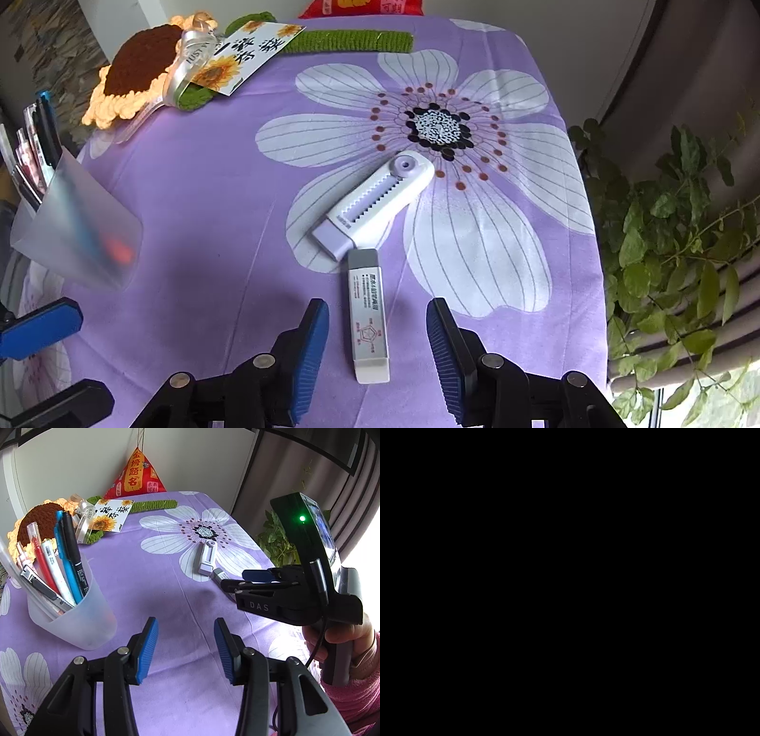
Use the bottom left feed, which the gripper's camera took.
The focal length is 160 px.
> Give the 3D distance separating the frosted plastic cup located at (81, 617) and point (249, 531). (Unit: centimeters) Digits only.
93.1
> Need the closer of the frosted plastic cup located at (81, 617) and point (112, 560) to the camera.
frosted plastic cup located at (81, 617)
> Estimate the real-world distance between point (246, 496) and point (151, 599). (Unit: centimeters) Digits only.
85.4
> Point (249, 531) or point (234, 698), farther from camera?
point (249, 531)
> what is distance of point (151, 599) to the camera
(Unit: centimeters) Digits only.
20.6
